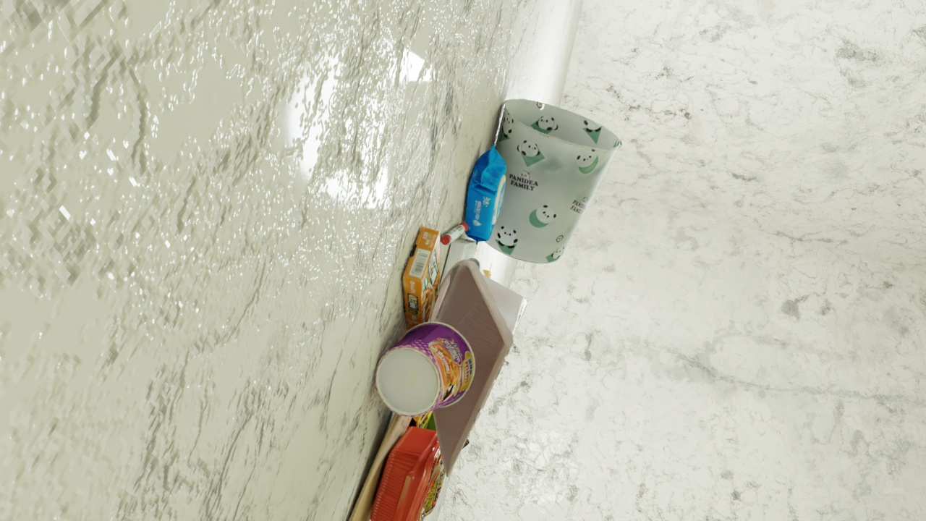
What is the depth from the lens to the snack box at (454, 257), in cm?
113.8
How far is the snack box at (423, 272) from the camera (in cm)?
84.5
